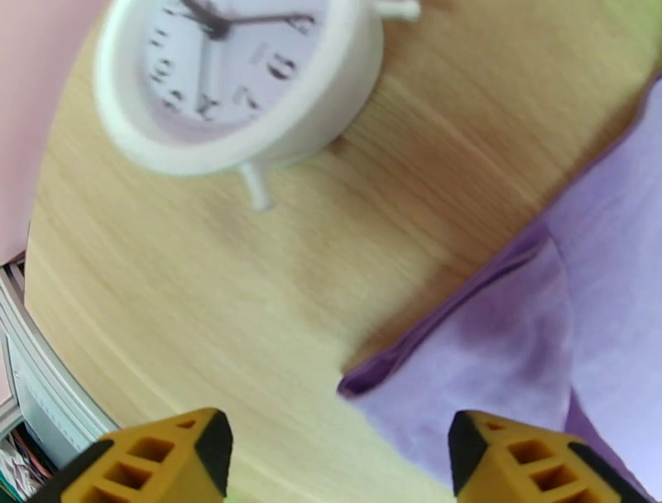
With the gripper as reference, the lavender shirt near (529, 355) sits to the right.
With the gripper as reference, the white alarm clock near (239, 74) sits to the left.
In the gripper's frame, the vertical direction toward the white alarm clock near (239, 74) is up.
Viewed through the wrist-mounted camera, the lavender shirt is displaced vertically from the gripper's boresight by 0.1 inches up.
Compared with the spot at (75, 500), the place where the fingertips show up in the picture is higher.
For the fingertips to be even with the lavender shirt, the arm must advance 0.9 inches.
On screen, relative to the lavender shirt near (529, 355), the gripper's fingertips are lower.
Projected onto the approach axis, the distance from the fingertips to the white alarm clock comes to 1.5 inches.
